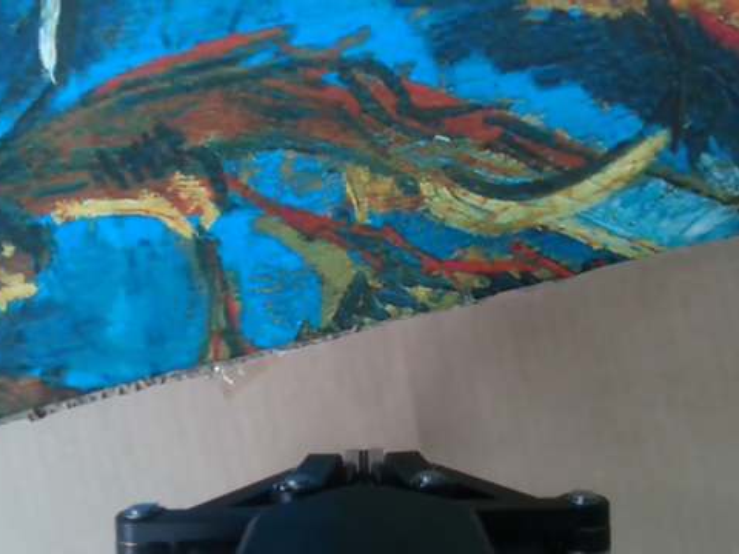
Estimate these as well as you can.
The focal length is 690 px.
- measured depth of pixel column 459, row 465: 299 mm
- estimated 3D distance, pixel column 427, row 62 to pixel column 237, row 460: 191 mm
- lens-to-pixel column 427, row 62 distance: 297 mm
- range to pixel column 237, row 460: 304 mm
- camera depth of pixel column 300, row 451: 302 mm
